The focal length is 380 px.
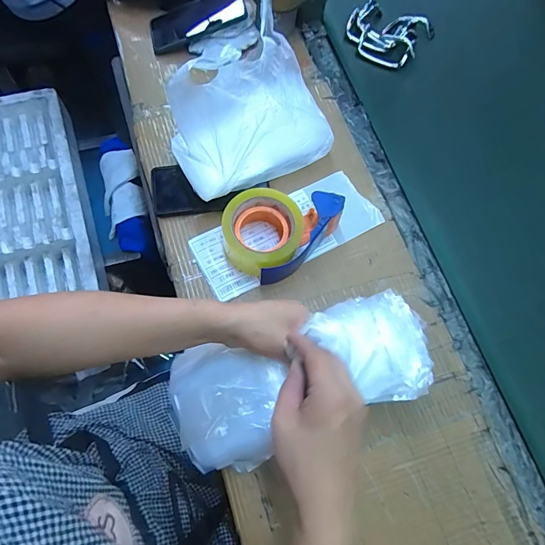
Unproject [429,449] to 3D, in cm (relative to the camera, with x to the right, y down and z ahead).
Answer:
(18.7, 21.2, 45.3)

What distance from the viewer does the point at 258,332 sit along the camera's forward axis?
367 millimetres

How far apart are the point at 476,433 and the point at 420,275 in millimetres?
209

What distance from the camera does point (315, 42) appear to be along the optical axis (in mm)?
676

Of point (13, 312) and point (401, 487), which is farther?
point (401, 487)

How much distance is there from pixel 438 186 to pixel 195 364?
1.648 feet

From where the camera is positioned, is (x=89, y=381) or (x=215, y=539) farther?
(x=89, y=381)

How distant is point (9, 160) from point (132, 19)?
1.245 feet

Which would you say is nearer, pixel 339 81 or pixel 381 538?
pixel 381 538

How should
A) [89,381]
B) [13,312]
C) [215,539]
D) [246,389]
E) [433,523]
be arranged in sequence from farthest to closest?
1. [89,381]
2. [215,539]
3. [433,523]
4. [246,389]
5. [13,312]

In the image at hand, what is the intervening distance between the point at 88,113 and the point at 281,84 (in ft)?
4.703

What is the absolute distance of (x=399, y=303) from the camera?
432 mm

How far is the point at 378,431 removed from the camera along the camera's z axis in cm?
45.5

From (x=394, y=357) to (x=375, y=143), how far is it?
362 mm

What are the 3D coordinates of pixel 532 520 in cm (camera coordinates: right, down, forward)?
(29.5, 28.2, 43.1)

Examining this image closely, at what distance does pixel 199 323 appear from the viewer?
364 mm

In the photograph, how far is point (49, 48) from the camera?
945 millimetres

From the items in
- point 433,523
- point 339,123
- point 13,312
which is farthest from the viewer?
point 339,123

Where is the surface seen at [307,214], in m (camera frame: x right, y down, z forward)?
(0.049, -0.083, 0.546)

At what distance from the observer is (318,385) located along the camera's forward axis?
0.953ft

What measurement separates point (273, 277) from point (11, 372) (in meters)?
0.295

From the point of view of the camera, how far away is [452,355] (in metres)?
0.495

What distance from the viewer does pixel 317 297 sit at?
512 mm
